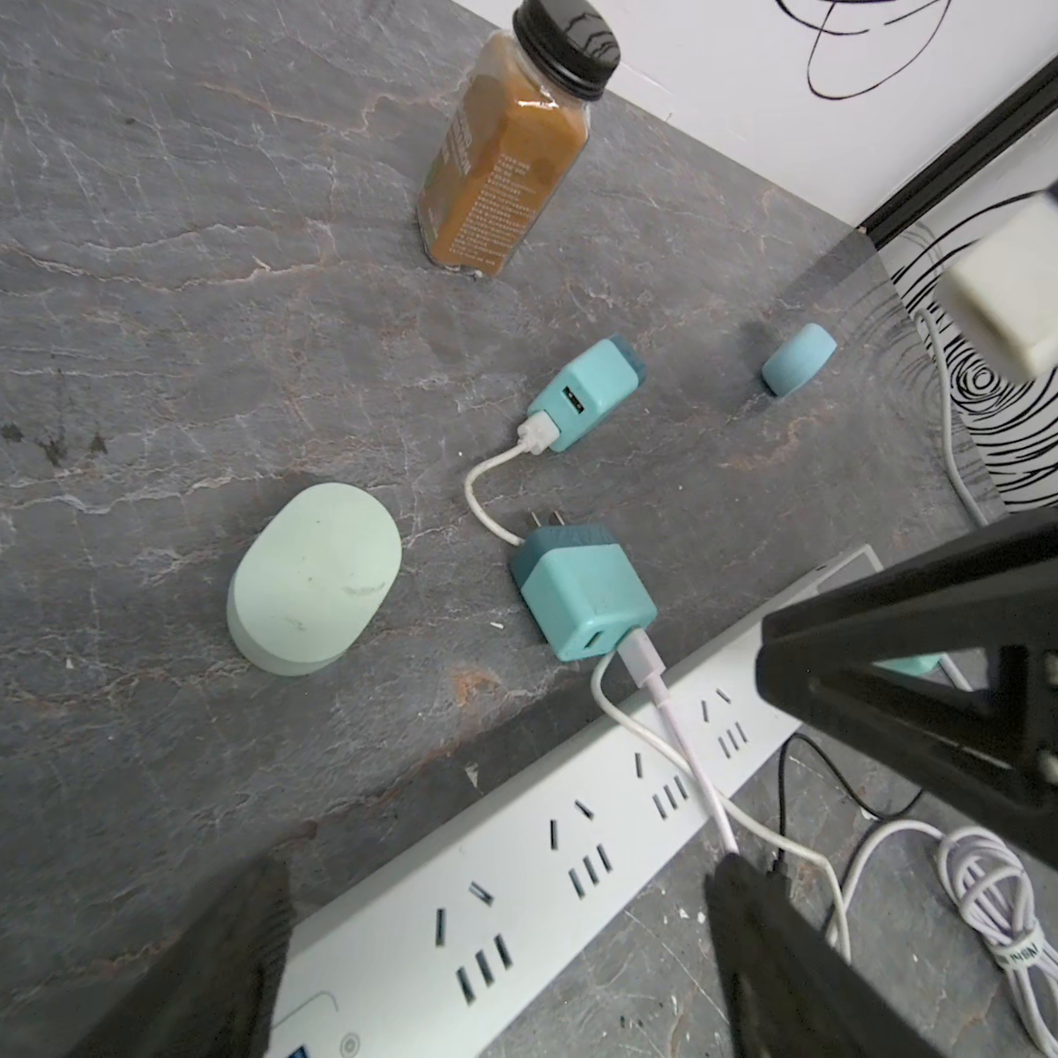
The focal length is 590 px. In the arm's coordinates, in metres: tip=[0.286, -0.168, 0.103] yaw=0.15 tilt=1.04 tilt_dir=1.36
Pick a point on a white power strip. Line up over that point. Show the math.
White power strip: pixel (443, 942)
Where the gripper would land: (318, 866)
Offset right in the picture: about 0.025 m
Offset up in the picture: about -0.016 m
Picture right, in the arm's axes = (cos(yaw), sin(yaw)) = (cos(0.15), sin(0.15)) = (0.989, 0.149)
Picture up, in the arm's axes = (-sin(yaw), cos(yaw)) = (-0.149, 0.989)
Move = offset right * picture right + offset up * picture up = 0.025 * (0.989, 0.149) + (-0.016) * (-0.149, 0.989) = (0.027, -0.012) m
Target = tip + move = (0.286, -0.168) + (0.027, -0.012) = (0.313, -0.180) m
Distance to move = sqrt(0.027^2 + (-0.012)^2) = 0.030 m
Lined up already (within 0.02 m)? 0.030 >= 0.02, so no
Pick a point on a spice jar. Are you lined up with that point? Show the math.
Spice jar: pixel (543, 68)
Where the gripper would land: (318, 866)
Offset right in the picture: about 0.026 m
Offset up in the picture: about 0.251 m
Picture right, in the arm's axes = (cos(yaw), sin(yaw)) = (cos(0.15), sin(0.15)) = (0.989, 0.149)
Picture up, in the arm's axes = (-sin(yaw), cos(yaw)) = (-0.149, 0.989)
Move = offset right * picture right + offset up * picture up = 0.026 * (0.989, 0.149) + 0.251 * (-0.149, 0.989) = (-0.012, 0.252) m
Target = tip + move = (0.286, -0.168) + (-0.012, 0.252) = (0.274, 0.084) m
Distance to move = sqrt((-0.012)^2 + 0.252^2) = 0.252 m
Lined up (within 0.02 m)? 0.252 >= 0.02, so no
